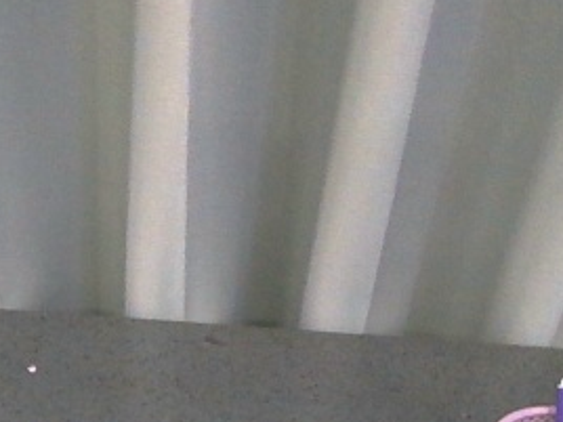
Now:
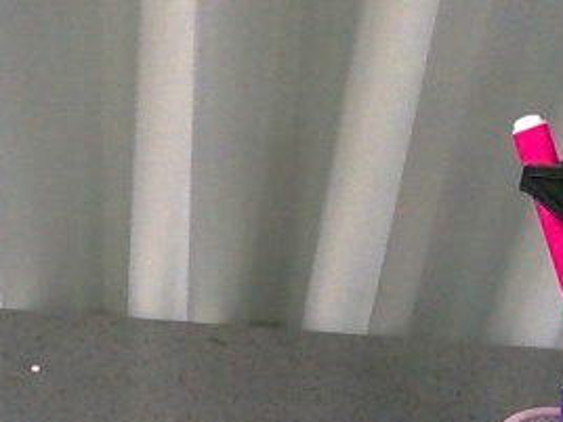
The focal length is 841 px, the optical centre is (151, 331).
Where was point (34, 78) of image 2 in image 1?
[30, 79]
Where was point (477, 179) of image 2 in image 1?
[474, 178]
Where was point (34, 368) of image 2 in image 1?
[31, 369]
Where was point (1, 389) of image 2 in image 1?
out of view
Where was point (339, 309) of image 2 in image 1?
[336, 309]
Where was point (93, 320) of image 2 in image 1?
[90, 320]
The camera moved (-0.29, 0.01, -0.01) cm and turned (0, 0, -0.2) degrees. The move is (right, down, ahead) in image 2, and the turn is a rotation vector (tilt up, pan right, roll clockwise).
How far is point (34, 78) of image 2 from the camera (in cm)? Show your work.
In image 1: (30, 79)
Lens distortion: small
With the camera's turn undone = (30, 79) rotated by (0, 0, 0.2) degrees = (31, 79)
Parallax in x = 31 − 34 = -3 px, too small to triangulate
Estimated depth ≈ 59.4 cm
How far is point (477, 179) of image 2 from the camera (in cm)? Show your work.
In image 1: (474, 178)
Lens distortion: small
With the camera's turn undone = (474, 178) rotated by (0, 0, 0.2) degrees = (475, 179)
Parallax in x = 475 − 477 = -2 px, too small to triangulate
Estimated depth ≈ 64.1 cm
